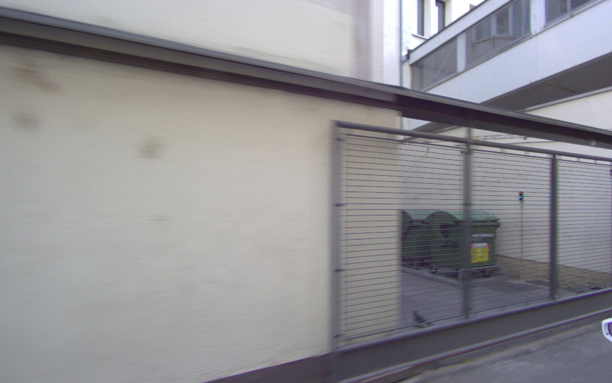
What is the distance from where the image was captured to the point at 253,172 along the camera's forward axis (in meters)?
2.26

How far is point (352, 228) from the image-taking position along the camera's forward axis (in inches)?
101

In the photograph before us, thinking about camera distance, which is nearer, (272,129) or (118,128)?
(118,128)

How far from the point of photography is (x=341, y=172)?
2.56 metres

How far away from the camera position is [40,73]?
1.73 metres

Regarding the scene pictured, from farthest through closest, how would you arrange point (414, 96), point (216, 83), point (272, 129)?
point (414, 96) > point (272, 129) > point (216, 83)

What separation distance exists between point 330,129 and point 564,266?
638 centimetres

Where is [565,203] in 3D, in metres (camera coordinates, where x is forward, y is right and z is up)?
(6.24, 5.04, -0.22)

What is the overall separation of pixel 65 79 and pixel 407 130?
239 centimetres

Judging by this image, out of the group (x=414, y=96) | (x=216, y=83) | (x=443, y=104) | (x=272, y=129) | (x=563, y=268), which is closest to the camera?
(x=216, y=83)

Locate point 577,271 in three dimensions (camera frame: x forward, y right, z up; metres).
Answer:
(6.07, 5.13, -1.46)

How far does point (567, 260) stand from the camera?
20.3 ft

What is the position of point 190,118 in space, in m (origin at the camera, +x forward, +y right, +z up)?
(2.06, -0.74, 0.45)

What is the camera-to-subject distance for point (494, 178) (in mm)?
7571

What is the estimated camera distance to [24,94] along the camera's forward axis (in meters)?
1.71

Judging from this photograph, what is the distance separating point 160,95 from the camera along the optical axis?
1988mm

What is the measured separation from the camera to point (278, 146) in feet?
7.70

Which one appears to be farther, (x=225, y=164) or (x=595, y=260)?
(x=595, y=260)

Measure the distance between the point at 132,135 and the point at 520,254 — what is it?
779cm

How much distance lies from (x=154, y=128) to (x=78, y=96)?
0.41 metres

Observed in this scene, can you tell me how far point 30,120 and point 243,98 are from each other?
3.87 ft

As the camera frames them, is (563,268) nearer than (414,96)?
No

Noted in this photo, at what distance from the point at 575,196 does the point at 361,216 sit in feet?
19.1
